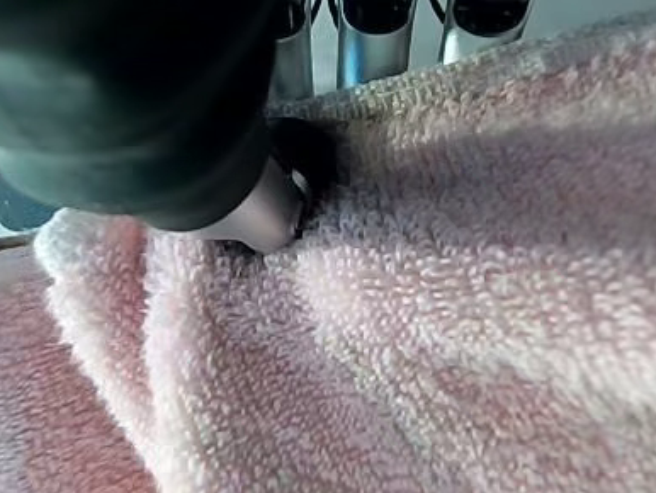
Q1. Say which is more distant from the camera: pixel column 621, row 470 or pixel column 289, row 196.
A1. pixel column 621, row 470

Q2. From this vantage point, how far off is pixel column 622, row 145? Answer in centimetres. Number only.
A2. 11.8

Q3. Which one is closer up, pixel column 65, row 483 or pixel column 203, row 111?
A3. pixel column 203, row 111

Q4. From where this photo was taken, how far away is pixel column 367, row 138? Answer in centimetres. Number only.
A4. 11.1

Q5. How far away from the viewer does pixel column 612, row 461 sit? Answer in centimetres. Number only.
A5. 11.8

